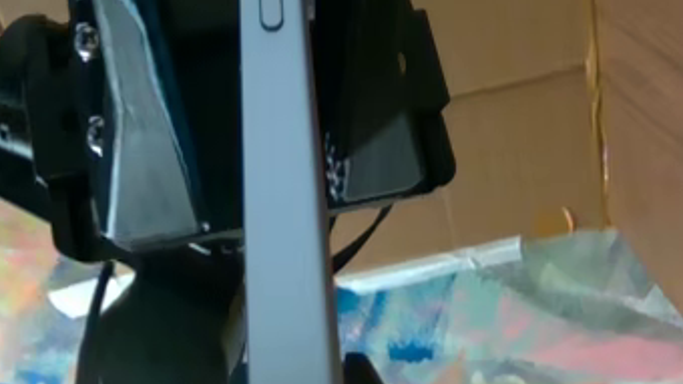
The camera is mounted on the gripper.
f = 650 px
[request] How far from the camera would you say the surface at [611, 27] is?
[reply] The camera is 63.4 cm from the surface at [611, 27].
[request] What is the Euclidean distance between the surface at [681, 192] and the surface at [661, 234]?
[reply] 8.3 cm or so.
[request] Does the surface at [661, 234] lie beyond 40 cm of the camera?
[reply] yes
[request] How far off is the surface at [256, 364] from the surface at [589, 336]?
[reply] Somewhere around 94.0 cm.
